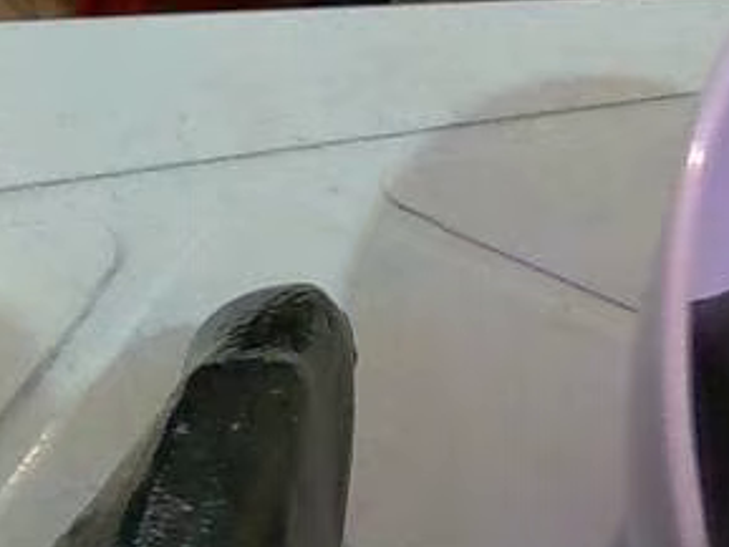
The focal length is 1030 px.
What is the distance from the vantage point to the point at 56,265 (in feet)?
0.385

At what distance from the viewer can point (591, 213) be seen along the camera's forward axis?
149 mm

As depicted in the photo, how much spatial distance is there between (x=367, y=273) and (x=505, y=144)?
35 mm

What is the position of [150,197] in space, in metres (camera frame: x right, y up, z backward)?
(-0.025, 0.009, -0.125)

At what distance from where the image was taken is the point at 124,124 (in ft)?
0.422

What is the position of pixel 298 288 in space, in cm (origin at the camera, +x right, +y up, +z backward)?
(-0.6, -0.2, -10.7)

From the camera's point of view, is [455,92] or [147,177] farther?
[455,92]

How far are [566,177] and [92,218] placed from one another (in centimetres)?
6.8

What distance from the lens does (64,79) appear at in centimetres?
12.9

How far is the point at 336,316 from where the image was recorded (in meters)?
0.102

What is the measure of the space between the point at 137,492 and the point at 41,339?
47mm

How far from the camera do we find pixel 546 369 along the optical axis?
0.130m

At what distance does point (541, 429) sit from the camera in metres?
0.123

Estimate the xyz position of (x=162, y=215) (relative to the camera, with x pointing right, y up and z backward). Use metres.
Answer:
(-0.023, 0.007, -0.125)

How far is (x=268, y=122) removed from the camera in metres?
0.137

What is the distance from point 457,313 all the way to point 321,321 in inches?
1.52

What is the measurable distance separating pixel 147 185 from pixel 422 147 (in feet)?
0.131

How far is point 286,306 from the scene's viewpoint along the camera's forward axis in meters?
0.097

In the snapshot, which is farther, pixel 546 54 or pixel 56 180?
pixel 546 54

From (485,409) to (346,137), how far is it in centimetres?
4.3
